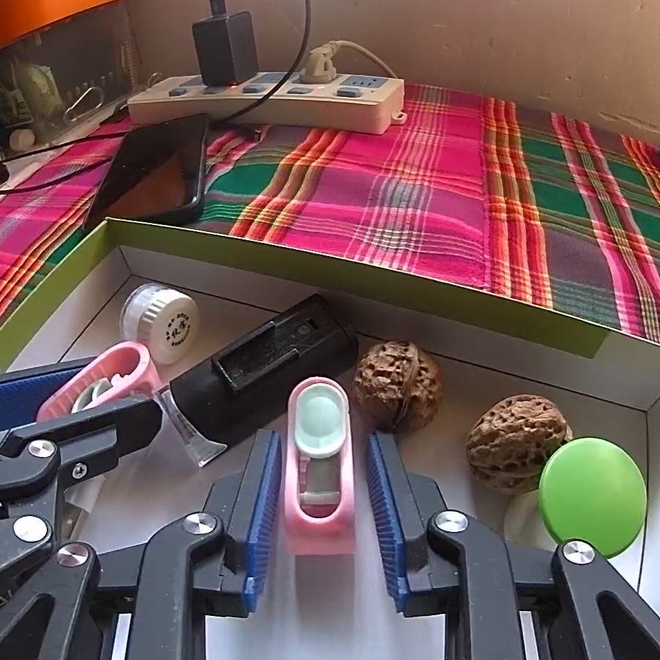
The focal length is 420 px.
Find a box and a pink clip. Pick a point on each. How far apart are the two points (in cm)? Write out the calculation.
Box: at (324, 658), depth ≈ 9.0 cm
Pink clip: at (316, 444), depth ≈ 10.9 cm
Difference in the image plane ≈ 5.9 cm
Depth difference = 10.9 - 9.0 = 1.9 cm
Distance = √(difference in the image plane² + depth difference²) = √(5.9² + 1.9²) = 6.2 cm
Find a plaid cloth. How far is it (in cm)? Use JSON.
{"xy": [504, 198], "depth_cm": 22.4}
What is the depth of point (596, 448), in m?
0.091
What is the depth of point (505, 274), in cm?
18.0
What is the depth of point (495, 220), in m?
0.208
